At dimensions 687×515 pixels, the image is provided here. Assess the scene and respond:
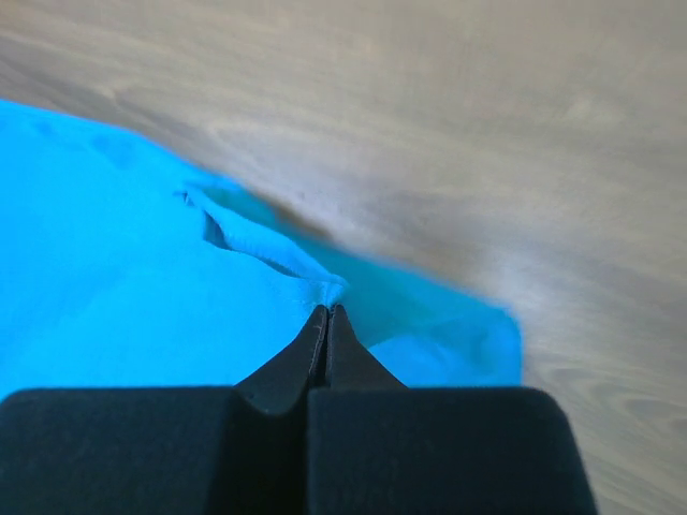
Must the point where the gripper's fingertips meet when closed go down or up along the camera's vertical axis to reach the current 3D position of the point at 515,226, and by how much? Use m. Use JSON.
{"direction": "up", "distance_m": 0.041}

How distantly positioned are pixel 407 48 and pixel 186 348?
0.874ft

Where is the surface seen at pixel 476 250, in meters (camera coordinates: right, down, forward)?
(0.086, -0.006, 0.279)

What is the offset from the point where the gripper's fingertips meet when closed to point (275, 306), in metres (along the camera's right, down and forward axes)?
(-0.044, 0.013, 0.147)

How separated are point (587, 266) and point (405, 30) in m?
0.202

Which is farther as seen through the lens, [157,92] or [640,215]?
[157,92]

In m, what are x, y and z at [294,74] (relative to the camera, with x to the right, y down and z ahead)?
(-0.039, -0.139, 0.316)

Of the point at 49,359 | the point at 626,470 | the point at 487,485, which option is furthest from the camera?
the point at 49,359

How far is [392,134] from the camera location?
0.295 m

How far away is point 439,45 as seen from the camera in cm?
28.9

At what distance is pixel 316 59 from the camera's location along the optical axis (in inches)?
12.27

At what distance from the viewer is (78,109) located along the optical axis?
0.367 metres

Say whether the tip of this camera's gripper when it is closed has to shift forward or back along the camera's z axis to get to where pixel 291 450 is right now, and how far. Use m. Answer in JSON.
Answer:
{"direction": "back", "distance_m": 0.099}

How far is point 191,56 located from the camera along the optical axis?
0.339 m

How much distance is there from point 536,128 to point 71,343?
1.228ft

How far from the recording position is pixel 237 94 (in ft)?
1.074

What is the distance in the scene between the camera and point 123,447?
31 mm

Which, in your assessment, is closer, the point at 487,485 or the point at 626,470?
the point at 487,485

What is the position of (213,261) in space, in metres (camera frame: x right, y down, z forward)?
(-0.096, 0.001, 0.304)

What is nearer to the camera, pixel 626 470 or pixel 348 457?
pixel 348 457

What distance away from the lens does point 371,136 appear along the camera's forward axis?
29.9 cm

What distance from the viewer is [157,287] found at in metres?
0.313

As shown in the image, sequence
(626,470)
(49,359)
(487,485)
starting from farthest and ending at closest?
(49,359)
(626,470)
(487,485)

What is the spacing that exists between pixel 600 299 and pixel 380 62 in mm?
216

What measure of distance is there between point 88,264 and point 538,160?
0.334 meters

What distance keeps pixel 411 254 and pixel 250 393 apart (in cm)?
22.4

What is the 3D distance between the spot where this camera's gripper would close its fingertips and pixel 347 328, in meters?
0.030
